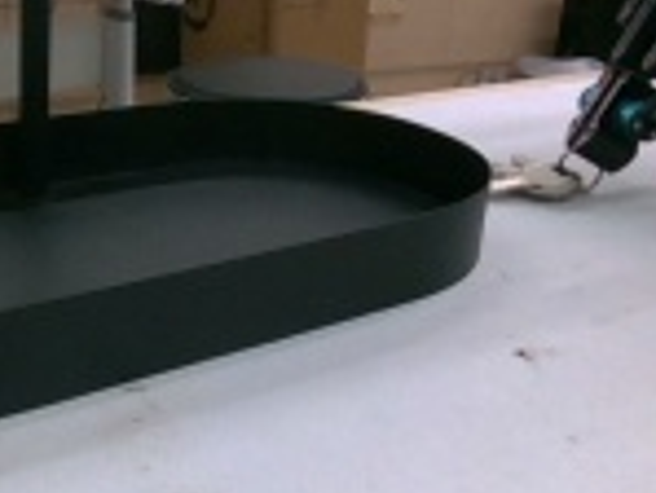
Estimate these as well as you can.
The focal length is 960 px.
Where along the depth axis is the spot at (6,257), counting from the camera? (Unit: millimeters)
317 mm from the camera.

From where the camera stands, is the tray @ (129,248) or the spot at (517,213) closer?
The tray @ (129,248) sits closer.

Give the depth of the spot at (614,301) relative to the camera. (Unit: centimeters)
Roughly 33.0 cm from the viewpoint.

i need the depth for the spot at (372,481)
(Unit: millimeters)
Its depth is about 223 mm.

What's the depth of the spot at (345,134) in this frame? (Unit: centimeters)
Depth: 42.6 cm.

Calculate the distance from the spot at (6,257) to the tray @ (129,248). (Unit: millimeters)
Straight line: 43 mm.

